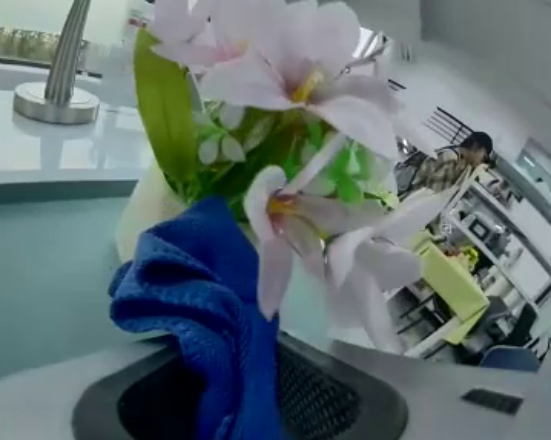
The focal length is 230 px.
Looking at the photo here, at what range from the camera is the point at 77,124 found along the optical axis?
26.6 cm

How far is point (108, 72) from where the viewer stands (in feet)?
5.192

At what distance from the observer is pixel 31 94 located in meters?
0.208

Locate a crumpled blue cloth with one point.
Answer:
[223, 350]

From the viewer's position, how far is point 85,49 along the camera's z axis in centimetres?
163.6

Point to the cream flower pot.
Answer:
(138, 220)
